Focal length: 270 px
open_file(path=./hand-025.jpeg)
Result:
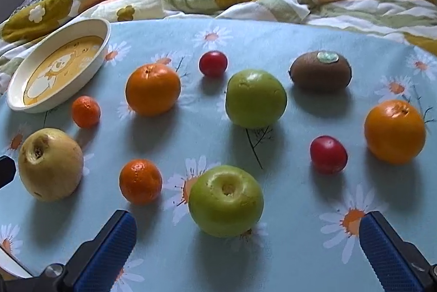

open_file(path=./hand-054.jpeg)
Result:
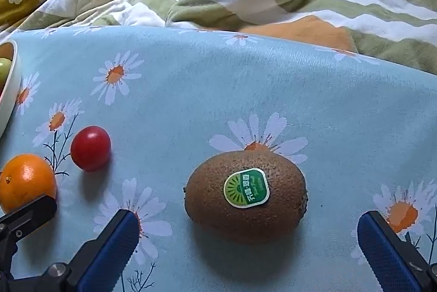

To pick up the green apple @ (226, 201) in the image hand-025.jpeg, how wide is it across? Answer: Something like 5.0 centimetres.
